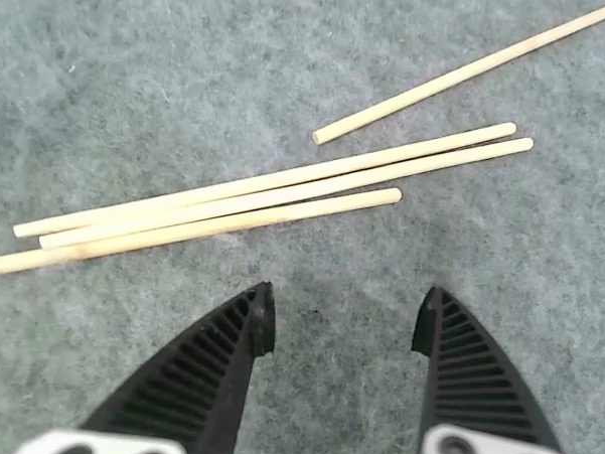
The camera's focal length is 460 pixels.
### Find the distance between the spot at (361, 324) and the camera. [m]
The estimated depth of the spot at (361, 324) from the camera is 0.17 meters.

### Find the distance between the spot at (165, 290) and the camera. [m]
The estimated depth of the spot at (165, 290) from the camera is 0.15 meters.

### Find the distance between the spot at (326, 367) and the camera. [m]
The estimated depth of the spot at (326, 367) from the camera is 0.16 meters.

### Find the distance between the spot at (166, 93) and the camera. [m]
The estimated depth of the spot at (166, 93) from the camera is 0.17 meters.

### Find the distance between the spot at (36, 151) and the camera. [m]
The estimated depth of the spot at (36, 151) from the camera is 0.15 meters.

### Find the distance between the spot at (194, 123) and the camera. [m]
The estimated depth of the spot at (194, 123) from the camera is 0.17 meters.

